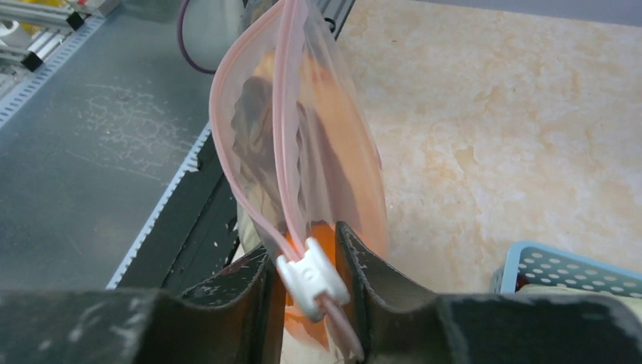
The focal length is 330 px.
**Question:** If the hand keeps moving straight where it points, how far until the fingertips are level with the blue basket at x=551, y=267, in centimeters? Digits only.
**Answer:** 5.6

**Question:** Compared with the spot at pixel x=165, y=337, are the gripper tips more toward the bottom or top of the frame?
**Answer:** top

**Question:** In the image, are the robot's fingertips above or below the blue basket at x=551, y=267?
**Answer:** above

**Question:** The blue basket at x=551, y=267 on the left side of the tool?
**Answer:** nope

